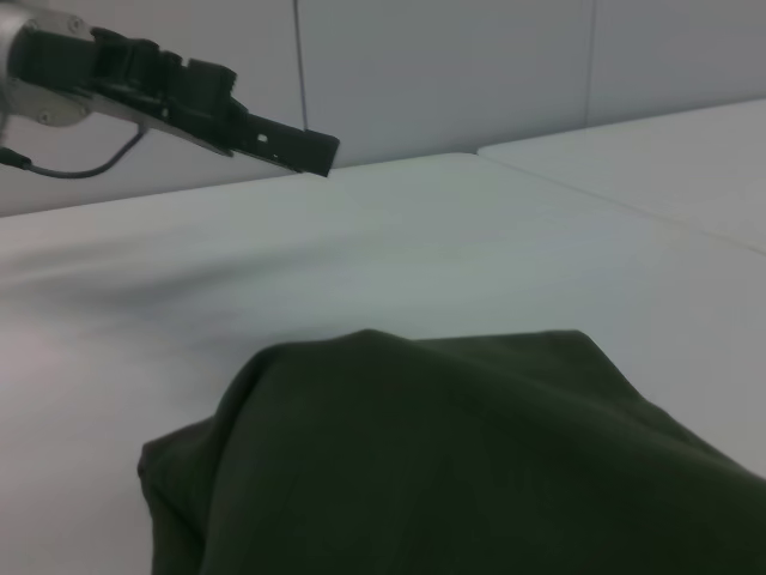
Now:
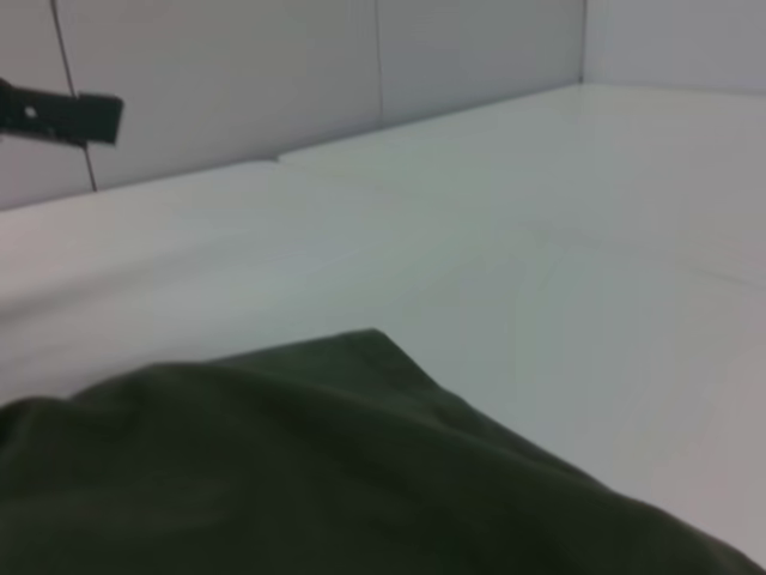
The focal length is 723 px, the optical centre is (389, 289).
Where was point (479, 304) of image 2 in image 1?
[686, 320]
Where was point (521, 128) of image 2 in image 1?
[738, 137]
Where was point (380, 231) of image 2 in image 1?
[581, 234]
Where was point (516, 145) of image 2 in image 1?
[732, 155]
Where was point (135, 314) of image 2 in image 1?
[351, 289]
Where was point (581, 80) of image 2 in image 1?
out of view
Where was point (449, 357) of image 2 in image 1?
[653, 370]
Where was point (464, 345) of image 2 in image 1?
[670, 360]
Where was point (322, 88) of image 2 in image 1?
[530, 83]
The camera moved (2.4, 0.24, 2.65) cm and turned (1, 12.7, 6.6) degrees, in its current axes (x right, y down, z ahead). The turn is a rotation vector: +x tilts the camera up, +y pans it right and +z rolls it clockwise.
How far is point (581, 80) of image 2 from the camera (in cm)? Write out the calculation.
In image 1: out of view, so can't triangulate
Estimated depth ≈ 121.5 cm
